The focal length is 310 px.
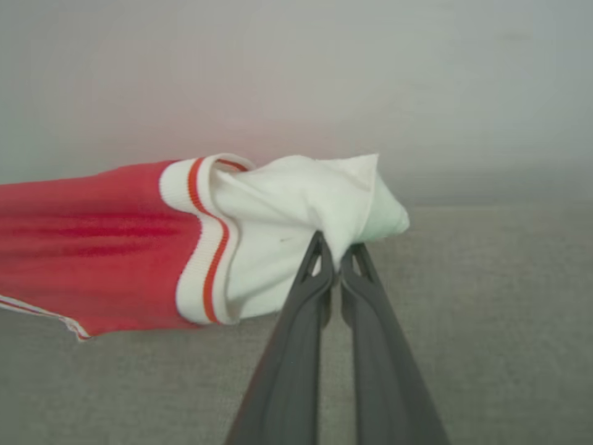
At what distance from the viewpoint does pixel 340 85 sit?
28.1cm

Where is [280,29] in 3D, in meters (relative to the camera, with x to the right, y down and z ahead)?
(-0.014, -0.162, 0.253)

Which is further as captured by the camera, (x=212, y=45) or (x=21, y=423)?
(x=212, y=45)

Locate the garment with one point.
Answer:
(64, 241)

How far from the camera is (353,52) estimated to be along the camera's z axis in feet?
0.843

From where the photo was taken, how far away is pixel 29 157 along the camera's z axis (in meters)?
0.412

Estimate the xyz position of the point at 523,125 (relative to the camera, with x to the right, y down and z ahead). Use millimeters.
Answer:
(233, -101, 280)

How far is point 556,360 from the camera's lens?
146mm

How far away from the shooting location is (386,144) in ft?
1.064

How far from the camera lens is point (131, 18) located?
264mm

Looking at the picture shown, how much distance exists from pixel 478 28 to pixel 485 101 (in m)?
0.071

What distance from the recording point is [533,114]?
26.9 centimetres

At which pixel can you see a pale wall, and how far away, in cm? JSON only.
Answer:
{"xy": [495, 73], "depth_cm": 24.8}

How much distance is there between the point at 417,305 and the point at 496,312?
48 mm

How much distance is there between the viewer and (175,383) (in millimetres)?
188

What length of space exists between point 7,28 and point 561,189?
24.04 inches

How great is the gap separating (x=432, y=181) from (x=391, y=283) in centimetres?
20.9

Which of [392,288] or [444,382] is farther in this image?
[392,288]

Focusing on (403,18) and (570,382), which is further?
(403,18)
